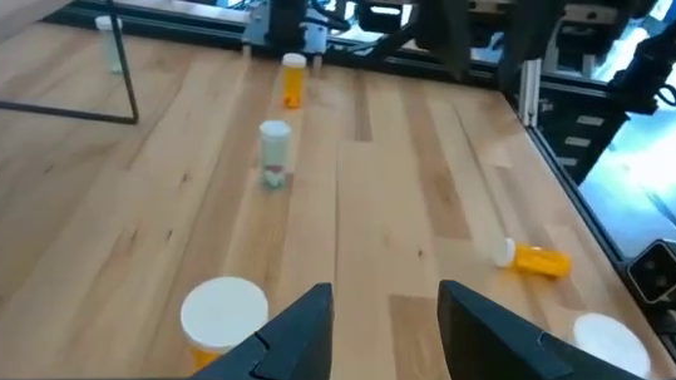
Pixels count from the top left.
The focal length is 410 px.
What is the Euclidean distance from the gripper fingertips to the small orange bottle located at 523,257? The fingertips are 30 cm from the small orange bottle located at 523,257.
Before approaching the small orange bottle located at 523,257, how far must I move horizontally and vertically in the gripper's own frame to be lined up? In the tool frame, pointing the fingers straight at the small orange bottle located at 523,257 calls for a shift of 15 cm right and 9 cm down.
